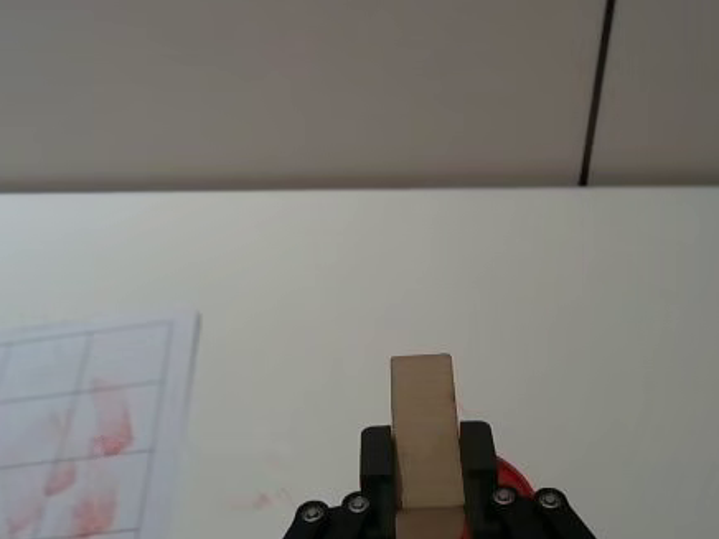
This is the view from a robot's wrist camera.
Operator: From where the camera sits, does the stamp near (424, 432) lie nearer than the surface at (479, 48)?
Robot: Yes
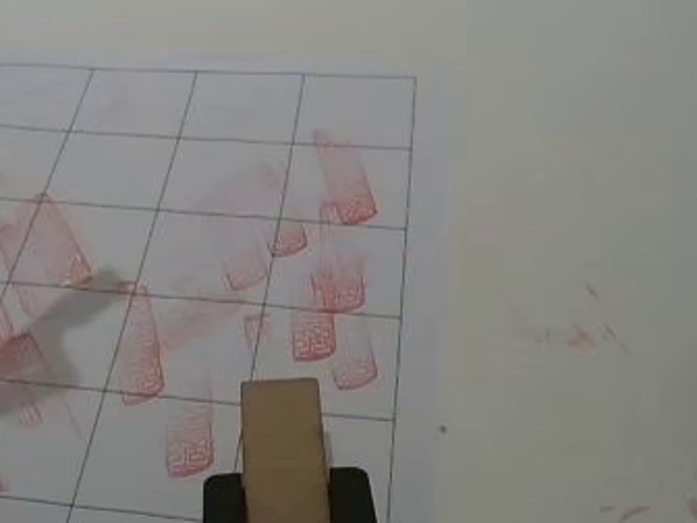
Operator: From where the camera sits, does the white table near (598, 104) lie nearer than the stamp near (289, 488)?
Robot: No
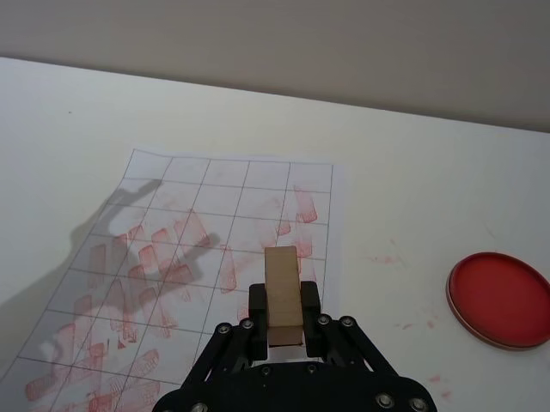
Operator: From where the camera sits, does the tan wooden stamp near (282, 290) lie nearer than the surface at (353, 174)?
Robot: Yes
